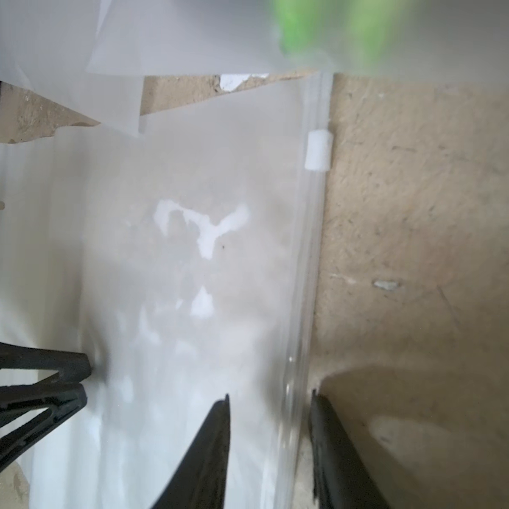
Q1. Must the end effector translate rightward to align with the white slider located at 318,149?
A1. yes

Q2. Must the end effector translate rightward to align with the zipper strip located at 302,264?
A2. yes

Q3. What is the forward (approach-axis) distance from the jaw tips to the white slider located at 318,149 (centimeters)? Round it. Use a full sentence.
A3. Depth-wise, along the approach, the white slider located at 318,149 lies in front of the fingers by 4 centimeters.

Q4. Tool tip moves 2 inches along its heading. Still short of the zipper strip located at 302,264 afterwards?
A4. no

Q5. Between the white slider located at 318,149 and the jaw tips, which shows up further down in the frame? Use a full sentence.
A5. The jaw tips are further down in the frame.

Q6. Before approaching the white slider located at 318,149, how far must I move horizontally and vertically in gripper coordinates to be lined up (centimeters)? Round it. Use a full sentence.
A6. To center the white slider located at 318,149 on the tool axis, the gripper moves 2 centimeters right and 7 centimeters up.

